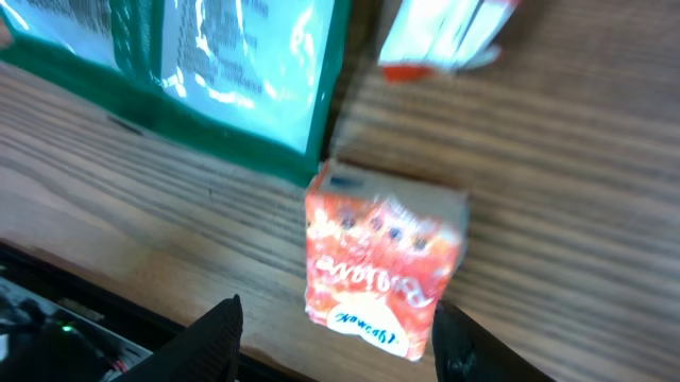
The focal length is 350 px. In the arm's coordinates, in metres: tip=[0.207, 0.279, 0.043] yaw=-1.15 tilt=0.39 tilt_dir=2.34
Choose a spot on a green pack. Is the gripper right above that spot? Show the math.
Green pack: pixel (214, 70)
Where the gripper would land: (367, 249)
Gap right in the image ~ -0.061 m
Gap up in the image ~ 0.052 m
Image right, in the arm's axes = (cos(yaw), sin(yaw)) = (cos(-1.15), sin(-1.15)) = (0.408, -0.913)
Image up, in the arm's axes = (-sin(yaw), cos(yaw)) = (0.913, 0.408)
Move = gap right * image right + gap up * image up = -0.061 * (0.408, -0.913) + 0.052 * (0.913, 0.408) = (0.023, 0.077) m
Target = tip + move = (0.207, 0.279) + (0.023, 0.077) = (0.230, 0.356) m
Distance to move = sqrt(0.023**2 + 0.077**2) = 0.080 m
Lined up (within 0.02 m)? 0.080 >= 0.02, so no
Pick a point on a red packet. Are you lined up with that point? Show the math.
Red packet: pixel (386, 221)
Where the gripper would land: (367, 249)
Gap right in the image ~ 0.005 m
Gap up in the image ~ 0.013 m
Image right, in the arm's axes = (cos(yaw), sin(yaw)) = (cos(-1.15), sin(-1.15)) = (0.408, -0.913)
Image up, in the arm's axes = (-sin(yaw), cos(yaw)) = (0.913, 0.408)
Move = gap right * image right + gap up * image up = 0.005 * (0.408, -0.913) + 0.013 * (0.913, 0.408) = (0.014, 0.001) m
Target = tip + move = (0.207, 0.279) + (0.014, 0.001) = (0.221, 0.280) m
Distance to move = sqrt(0.014**2 + 0.001**2) = 0.014 m
Lined up (within 0.02 m)? 0.014 < 0.02, so yes
